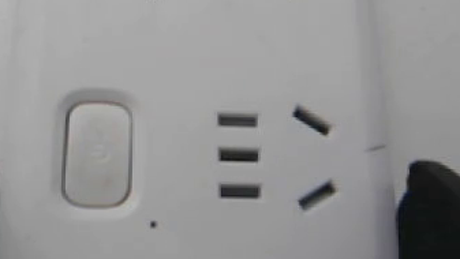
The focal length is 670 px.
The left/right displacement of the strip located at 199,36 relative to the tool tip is 0.001 m to the left.
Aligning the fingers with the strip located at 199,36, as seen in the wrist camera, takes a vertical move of 0.032 m up.
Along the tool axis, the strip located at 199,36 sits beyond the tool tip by 0.016 m.
